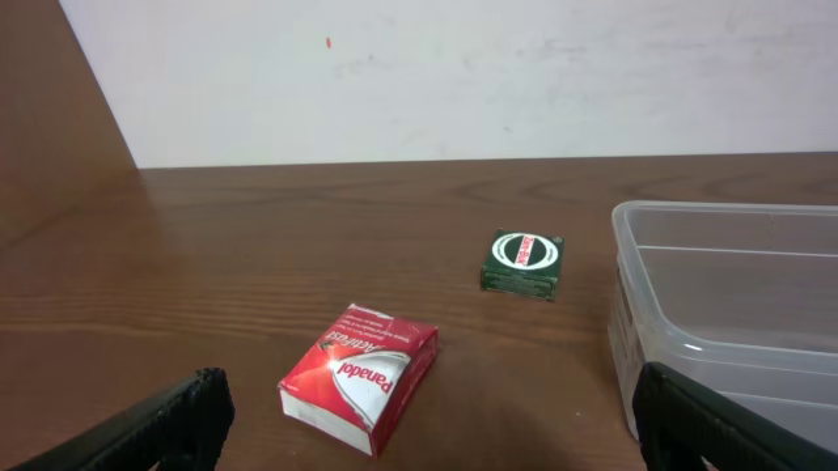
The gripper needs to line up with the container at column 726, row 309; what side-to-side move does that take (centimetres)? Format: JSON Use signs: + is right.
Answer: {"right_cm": 23.2}
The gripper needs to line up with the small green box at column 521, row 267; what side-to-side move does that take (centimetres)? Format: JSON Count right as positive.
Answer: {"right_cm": 8.2}
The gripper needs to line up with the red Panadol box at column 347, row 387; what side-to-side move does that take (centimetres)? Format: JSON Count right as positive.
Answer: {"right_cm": -4.4}
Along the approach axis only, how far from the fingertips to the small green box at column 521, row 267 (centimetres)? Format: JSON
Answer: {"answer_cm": 23.3}
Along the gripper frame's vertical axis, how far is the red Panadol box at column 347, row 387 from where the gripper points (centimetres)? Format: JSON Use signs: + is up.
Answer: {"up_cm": -12.0}
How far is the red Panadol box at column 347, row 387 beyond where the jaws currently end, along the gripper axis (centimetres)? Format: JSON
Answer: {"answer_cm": 11.6}
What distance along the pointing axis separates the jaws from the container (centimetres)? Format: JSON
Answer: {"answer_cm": 19.4}
